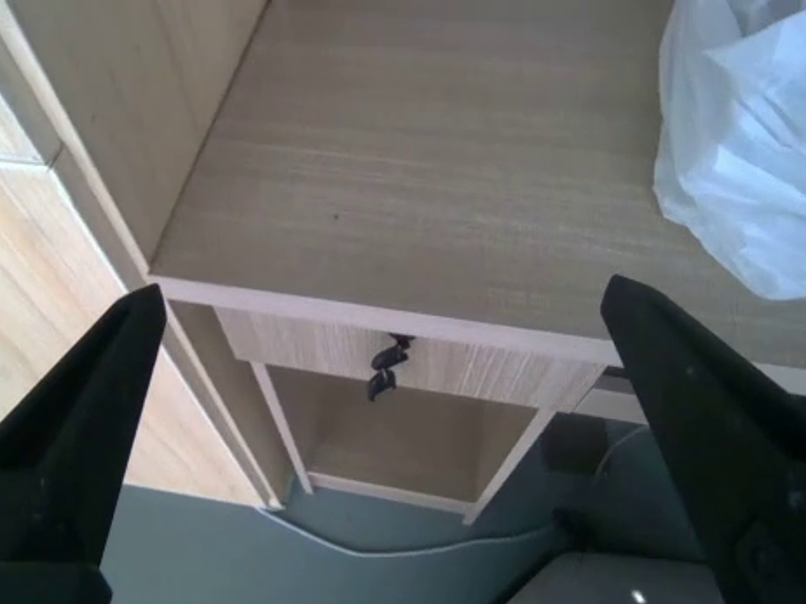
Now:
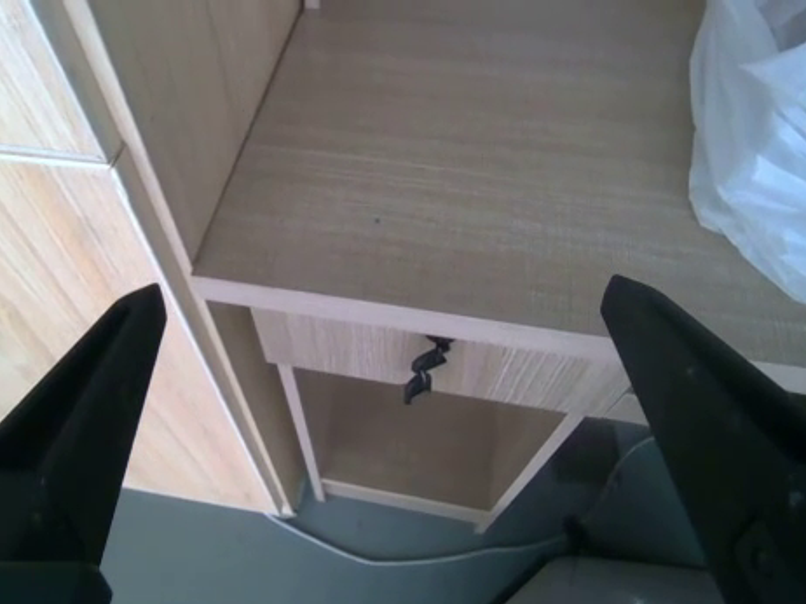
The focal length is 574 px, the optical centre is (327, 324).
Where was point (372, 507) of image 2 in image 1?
[361, 499]
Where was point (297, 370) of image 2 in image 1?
[270, 368]
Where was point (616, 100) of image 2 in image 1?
[586, 89]
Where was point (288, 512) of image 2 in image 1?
[276, 505]
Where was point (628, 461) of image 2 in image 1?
[618, 452]
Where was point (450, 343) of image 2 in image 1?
[411, 340]
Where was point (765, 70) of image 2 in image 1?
[726, 56]
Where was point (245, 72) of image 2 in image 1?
[203, 67]
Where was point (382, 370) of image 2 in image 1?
[350, 367]
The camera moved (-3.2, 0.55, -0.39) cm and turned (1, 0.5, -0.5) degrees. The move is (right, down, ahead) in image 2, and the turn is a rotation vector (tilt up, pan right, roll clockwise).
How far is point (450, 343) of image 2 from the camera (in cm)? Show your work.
In image 1: (411, 340)
Lens distortion: small
Without the rotation = (411, 340) rotated by (-1, -0.5, 0.5) degrees = (406, 351)
Parallax in x = 406 - 450 = -44 px
Pixels from centre = 406 - 327 = 79 px
Depth = (focal length * move right - pixels from centre * move ahead) / parallax = (574 * (-3.2) - 79 * (-0.39)) / (-44) = (-1836.8 - (-30.81)) / (-44) = -1805.99 / (-44) = 41.0 cm
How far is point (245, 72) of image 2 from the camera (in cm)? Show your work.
In image 1: (203, 67)
Lens distortion: small
Without the rotation = (203, 67) rotated by (-1, -0.5, 0.5) degrees = (201, 77)
Parallax in x = 201 - 245 = -44 px
Pixels from centre = 201 - 327 = -126 px
Depth = (focal length * move right - pixels from centre * move ahead) / parallax = (574 * (-3.2) - (-126) * (-0.39)) / (-44) = (-1836.8 - 49.14) / (-44) = -1885.94 / (-44) = 42.9 cm
